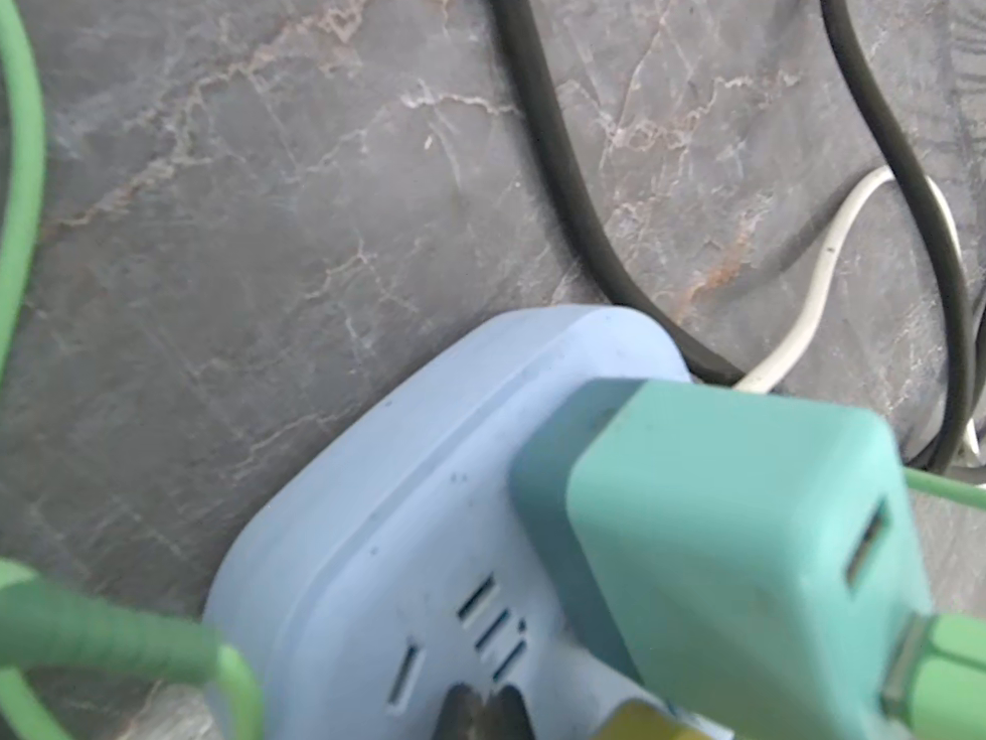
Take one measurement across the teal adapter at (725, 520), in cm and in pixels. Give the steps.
True size ≈ 4.3 cm
Opposite edges: (689, 707), (750, 395)
Size in the image = √((750 − 689)² + (707 − 395)²) = 318 px
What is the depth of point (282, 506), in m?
0.100
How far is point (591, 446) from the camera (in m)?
0.092
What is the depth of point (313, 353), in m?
0.116
